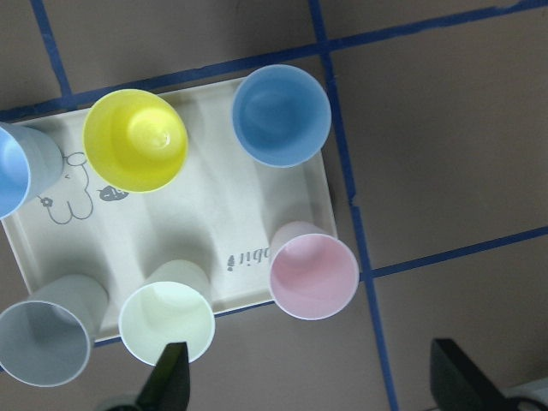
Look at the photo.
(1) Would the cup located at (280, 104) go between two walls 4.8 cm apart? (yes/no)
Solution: no
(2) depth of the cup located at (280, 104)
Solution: 36.4 cm or so.
